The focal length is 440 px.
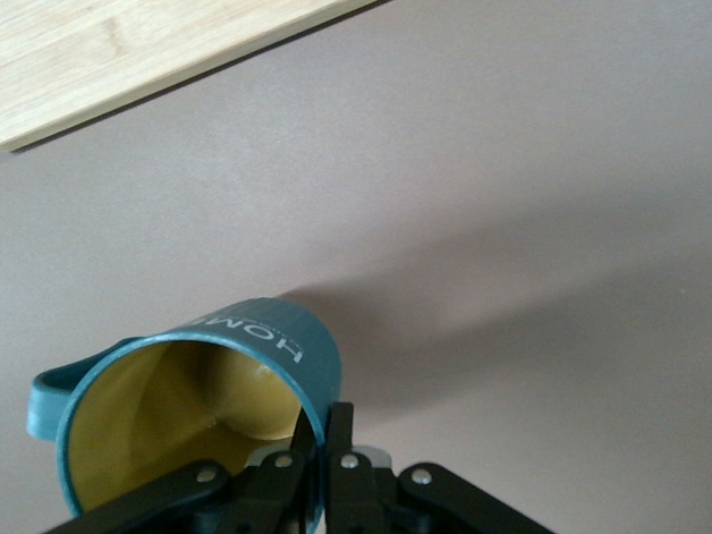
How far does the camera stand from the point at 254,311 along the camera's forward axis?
7.50 inches

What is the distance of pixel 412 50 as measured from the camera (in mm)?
229

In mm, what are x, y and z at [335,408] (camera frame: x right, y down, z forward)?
(-7, 49, 151)

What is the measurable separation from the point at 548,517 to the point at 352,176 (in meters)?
0.24

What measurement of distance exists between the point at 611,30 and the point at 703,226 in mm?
113

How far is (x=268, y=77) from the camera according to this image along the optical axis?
0.24 meters

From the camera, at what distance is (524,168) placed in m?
0.23

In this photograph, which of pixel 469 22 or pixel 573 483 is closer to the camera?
pixel 469 22

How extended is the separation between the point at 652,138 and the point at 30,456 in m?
0.43

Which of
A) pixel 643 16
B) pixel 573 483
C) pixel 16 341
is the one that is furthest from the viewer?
pixel 16 341

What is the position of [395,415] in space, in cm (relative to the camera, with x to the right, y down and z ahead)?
(2.4, 9.0, 26.4)

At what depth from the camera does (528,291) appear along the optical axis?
244mm

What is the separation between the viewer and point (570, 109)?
8.90 inches

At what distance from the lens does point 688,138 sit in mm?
223

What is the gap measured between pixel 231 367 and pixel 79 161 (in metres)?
0.16

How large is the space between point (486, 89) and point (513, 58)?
19 millimetres

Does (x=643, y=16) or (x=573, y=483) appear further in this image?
(x=573, y=483)

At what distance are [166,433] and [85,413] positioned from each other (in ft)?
0.16

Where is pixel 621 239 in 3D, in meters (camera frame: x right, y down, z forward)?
(0.144, -0.015, 0.234)

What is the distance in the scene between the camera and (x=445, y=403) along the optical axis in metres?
0.26

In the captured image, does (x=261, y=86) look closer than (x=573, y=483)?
Yes

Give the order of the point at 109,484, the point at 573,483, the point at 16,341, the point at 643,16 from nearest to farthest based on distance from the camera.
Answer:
the point at 109,484 < the point at 643,16 < the point at 573,483 < the point at 16,341

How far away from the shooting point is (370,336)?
0.26 m
